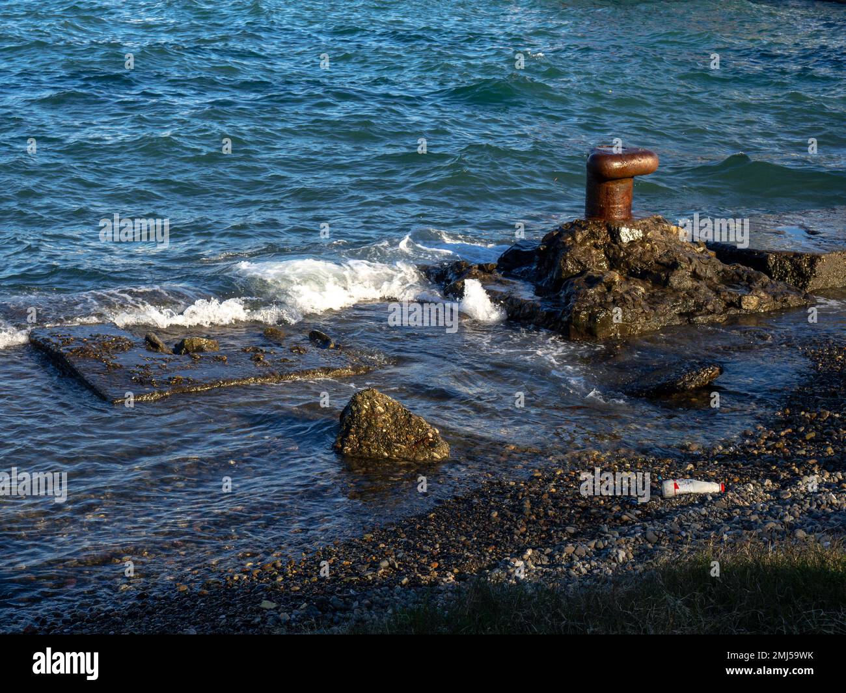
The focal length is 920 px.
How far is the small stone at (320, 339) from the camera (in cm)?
1029.7
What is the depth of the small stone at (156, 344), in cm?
964.1
